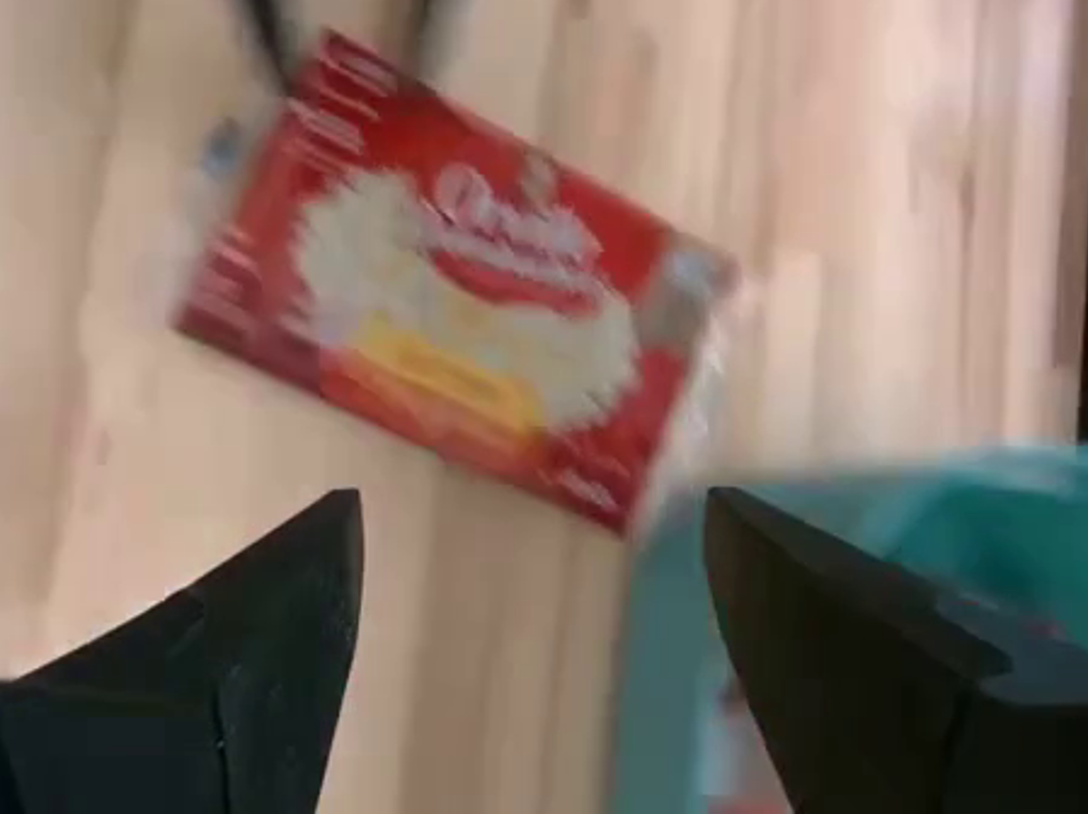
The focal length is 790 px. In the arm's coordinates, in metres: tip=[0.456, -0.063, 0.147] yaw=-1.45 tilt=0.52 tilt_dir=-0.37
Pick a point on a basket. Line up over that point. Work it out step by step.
Basket: pixel (1077, 568)
Where the gripper would land: (381, 479)
Gap right in the picture ≈ 0.229 m
Gap up in the picture ≈ -0.029 m
Picture right, in the arm's axes = (cos(yaw), sin(yaw)) = (cos(-1.45), sin(-1.45)) = (0.121, -0.993)
Picture up, in the arm's axes = (-sin(yaw), cos(yaw)) = (0.993, 0.121)
Move = gap right × picture right + gap up × picture up = 0.229 × (0.121, -0.993) + (-0.029) × (0.993, 0.121) = (-0.001, -0.231) m
Goal = tip + move = (0.456, -0.063) + (-0.001, -0.231) = (0.455, -0.294) m
Distance to move = √((-0.001)² + (-0.231)²) = 0.231 m
Lined up before moving (within 0.02 m)? 0.231 ≥ 0.02, so no
